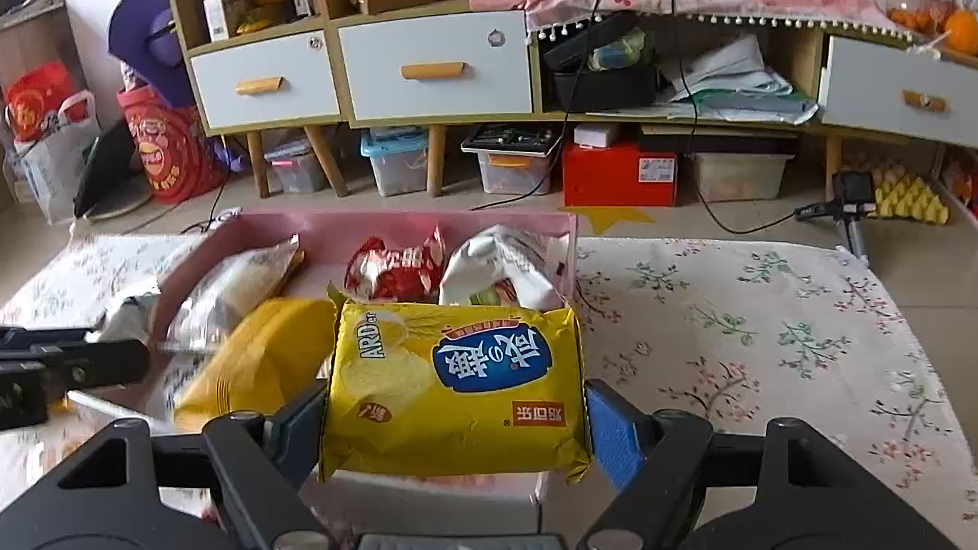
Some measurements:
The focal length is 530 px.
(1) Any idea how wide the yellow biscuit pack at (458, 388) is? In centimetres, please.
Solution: 4.1
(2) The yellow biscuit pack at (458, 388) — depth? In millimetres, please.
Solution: 121
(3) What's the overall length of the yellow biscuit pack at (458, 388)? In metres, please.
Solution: 0.060
